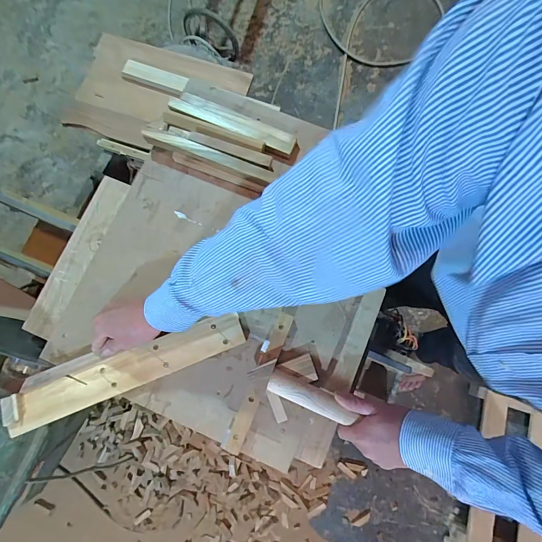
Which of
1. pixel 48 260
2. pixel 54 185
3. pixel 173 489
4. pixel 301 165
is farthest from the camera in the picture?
pixel 54 185

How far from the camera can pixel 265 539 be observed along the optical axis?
1261mm

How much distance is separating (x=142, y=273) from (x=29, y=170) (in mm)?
1548

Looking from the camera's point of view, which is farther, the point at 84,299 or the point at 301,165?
the point at 84,299

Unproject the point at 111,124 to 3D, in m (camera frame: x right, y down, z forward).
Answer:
(-0.516, -0.472, 1.062)

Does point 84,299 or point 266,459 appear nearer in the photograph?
point 266,459

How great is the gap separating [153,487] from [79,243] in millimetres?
1073

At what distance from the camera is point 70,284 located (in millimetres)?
636

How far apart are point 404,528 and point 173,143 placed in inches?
62.42

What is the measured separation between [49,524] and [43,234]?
121.4cm

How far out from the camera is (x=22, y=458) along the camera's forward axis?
0.63 m

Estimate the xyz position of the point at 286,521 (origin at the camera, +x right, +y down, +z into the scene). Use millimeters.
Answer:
(62, 971, 1272)

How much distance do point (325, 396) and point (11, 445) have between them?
58.7cm

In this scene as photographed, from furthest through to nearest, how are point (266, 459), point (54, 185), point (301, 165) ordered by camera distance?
1. point (54, 185)
2. point (266, 459)
3. point (301, 165)

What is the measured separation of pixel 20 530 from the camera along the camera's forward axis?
1.34m

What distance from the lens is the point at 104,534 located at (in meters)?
1.32

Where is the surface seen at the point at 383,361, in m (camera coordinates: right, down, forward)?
(0.257, 0.206, 0.749)

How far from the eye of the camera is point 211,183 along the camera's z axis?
64.5 cm

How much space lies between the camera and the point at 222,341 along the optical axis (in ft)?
1.89

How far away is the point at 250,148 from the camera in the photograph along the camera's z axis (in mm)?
628

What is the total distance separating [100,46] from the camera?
43.70 inches

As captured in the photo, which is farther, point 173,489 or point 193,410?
point 173,489

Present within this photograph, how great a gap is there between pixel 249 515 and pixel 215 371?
1.01 m
